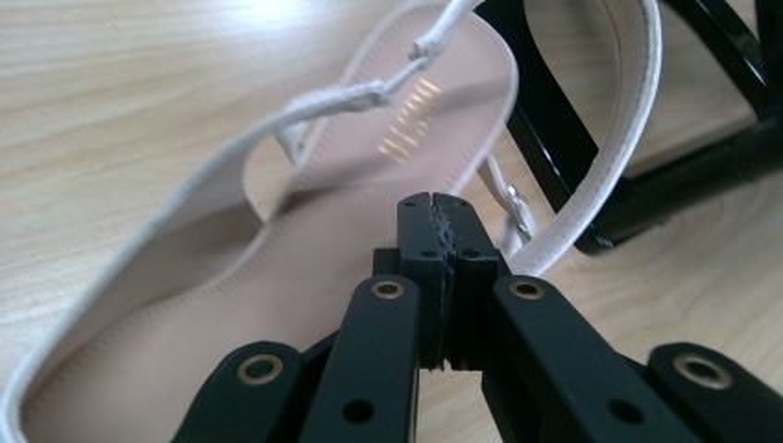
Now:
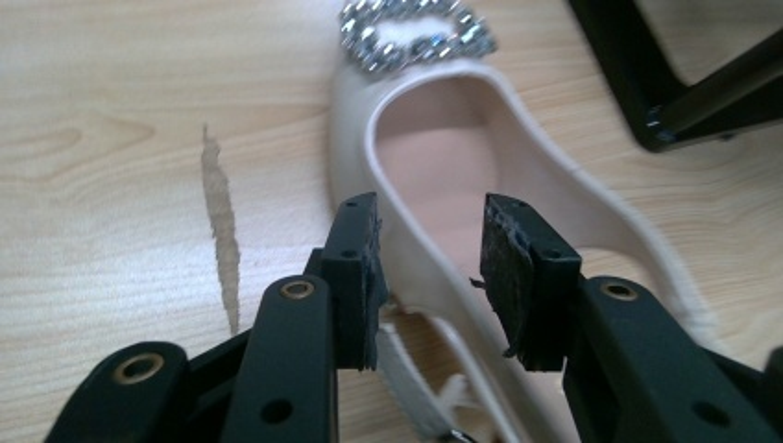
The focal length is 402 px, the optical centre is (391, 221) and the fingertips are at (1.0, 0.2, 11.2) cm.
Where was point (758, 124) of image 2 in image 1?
[691, 205]
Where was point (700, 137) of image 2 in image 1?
[639, 230]
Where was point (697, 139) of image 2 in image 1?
[636, 234]
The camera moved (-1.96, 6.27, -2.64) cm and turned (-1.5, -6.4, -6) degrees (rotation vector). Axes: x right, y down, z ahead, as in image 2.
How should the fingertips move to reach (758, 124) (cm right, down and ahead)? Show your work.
Match in image 1: (691, 205)
Lens distortion: small
With the camera's turn undone = (691, 205) rotated by (1.5, 6.4, 6) degrees = (768, 229)
Shift in y = 229 - 124 = 105 px
Pixels from centre = 229 - 221 = 8 px
Depth = (focal length * move down - pixels from centre * move ahead) / shift = (402 * 6.27 - 8 * (-2.64)) / 105 = (2520.54 - (-21.12)) / 105 = 2541.66 / 105 = 24.2 cm
Right of the camera: about 22.3 cm
Down from the camera: about -5.9 cm
Offset = (right, down, depth) - fingertips = (22.3, -5.9, 24.2) - (1.0, 0.2, 11.2) = (21.3, -6.1, 13.0) cm
Between the fingers? no
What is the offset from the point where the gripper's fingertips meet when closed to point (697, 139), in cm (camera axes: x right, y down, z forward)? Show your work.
Match in image 1: (636, 234)
Lens distortion: small
With the camera's turn undone = (636, 234) rotated by (1.5, 6.4, 6) degrees = (699, 254)
Shift in y = 254 - 139 = 115 px
Pixels from centre = 254 - 221 = 33 px
Depth = (focal length * move down - pixels from centre * move ahead) / shift = (402 * 6.27 - 33 * (-2.64)) / 115 = (2520.54 - (-87.12)) / 115 = 2607.66 / 115 = 22.7 cm
Right of the camera = (x - centre x) * depth / focal length = (697 - 391) * 22.7 / 402 = 17.3 cm
Down from the camera = (y - centre y) * depth / focal length = (139 - 221) * 22.7 / 402 = -4.6 cm
Offset = (right, down, depth) - fingertips = (17.3, -4.6, 22.7) - (1.0, 0.2, 11.2) = (16.3, -4.8, 11.5) cm
Between the fingers? no
